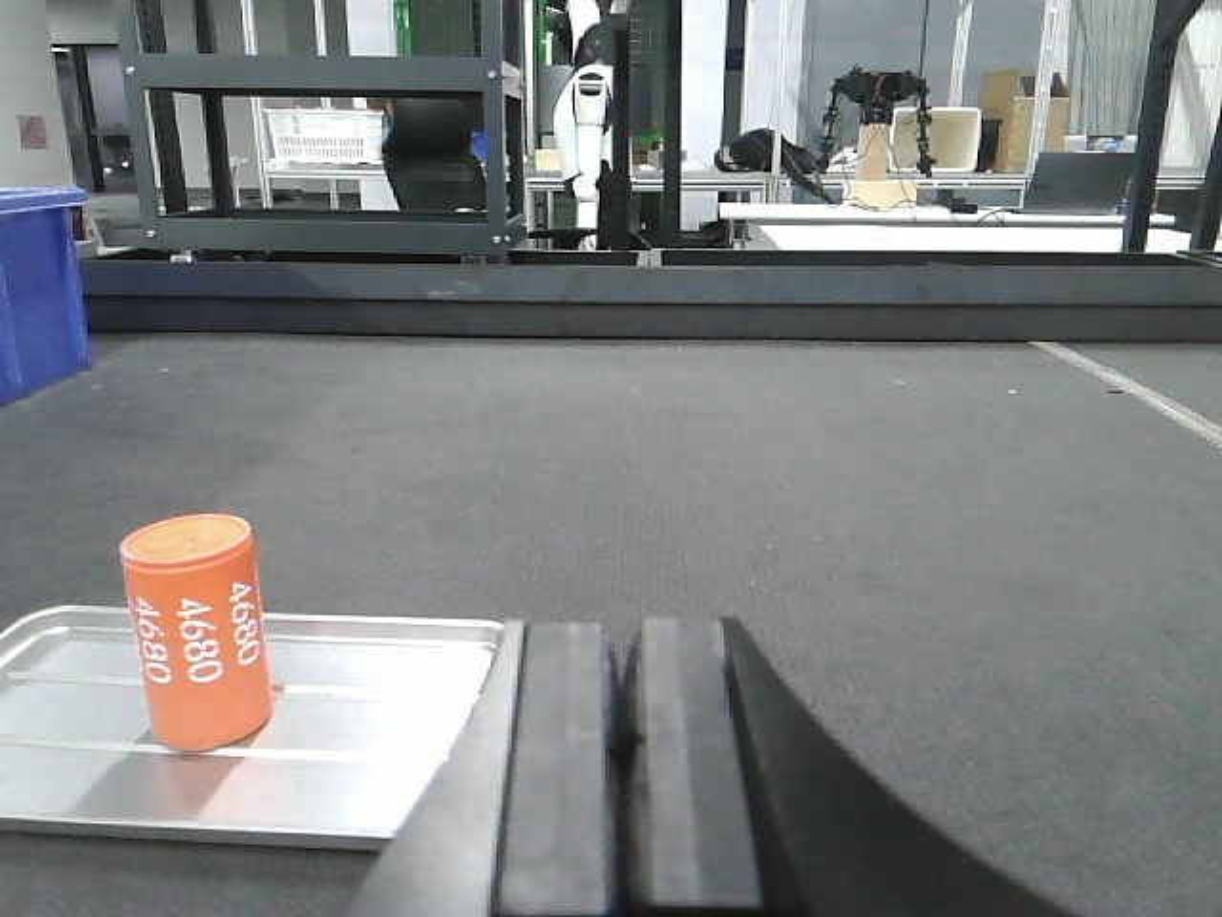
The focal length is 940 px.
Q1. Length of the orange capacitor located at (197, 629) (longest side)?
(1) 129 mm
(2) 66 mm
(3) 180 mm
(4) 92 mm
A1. 4

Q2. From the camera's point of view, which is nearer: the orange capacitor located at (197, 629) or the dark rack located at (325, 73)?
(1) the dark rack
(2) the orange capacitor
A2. 2

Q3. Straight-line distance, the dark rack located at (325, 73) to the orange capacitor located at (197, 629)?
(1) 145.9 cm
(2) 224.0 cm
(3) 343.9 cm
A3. 1

